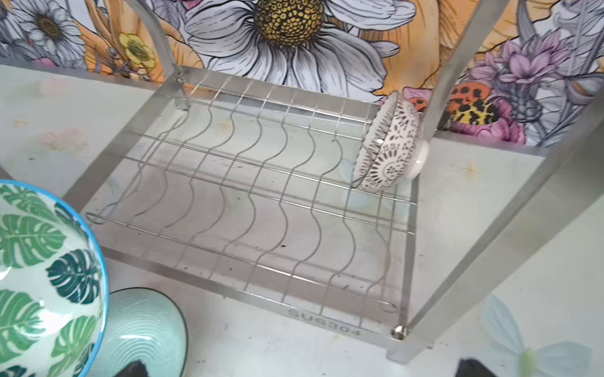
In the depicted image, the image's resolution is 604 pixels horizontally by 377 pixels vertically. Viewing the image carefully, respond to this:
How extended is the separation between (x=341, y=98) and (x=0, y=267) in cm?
38.3

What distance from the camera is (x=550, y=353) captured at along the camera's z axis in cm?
30.9

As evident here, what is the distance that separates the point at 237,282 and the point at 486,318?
0.889ft

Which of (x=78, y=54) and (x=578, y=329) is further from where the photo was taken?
(x=78, y=54)

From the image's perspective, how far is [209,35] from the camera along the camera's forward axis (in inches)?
19.90

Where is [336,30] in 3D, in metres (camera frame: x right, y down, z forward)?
(0.049, -0.208, 0.451)

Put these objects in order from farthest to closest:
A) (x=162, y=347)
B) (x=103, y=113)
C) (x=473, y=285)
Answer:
(x=103, y=113) → (x=162, y=347) → (x=473, y=285)

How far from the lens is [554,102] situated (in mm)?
456

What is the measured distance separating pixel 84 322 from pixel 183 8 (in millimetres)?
443

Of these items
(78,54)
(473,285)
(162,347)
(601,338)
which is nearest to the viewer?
(473,285)

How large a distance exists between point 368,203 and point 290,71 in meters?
0.248

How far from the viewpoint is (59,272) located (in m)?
0.201

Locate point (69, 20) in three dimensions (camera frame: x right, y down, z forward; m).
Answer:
(-0.401, -0.271, 0.551)

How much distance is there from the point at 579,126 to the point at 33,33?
0.802 m

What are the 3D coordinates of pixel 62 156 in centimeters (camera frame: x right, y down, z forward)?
(-35.2, -4.3, 46.2)

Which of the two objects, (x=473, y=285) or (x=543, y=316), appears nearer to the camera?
(x=473, y=285)

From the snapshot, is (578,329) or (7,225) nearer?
(7,225)

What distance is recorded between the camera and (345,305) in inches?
13.11

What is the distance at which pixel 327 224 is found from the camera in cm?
39.0

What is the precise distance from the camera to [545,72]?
428mm

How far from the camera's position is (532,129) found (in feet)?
1.623

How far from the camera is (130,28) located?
531 mm

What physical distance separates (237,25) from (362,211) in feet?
1.059
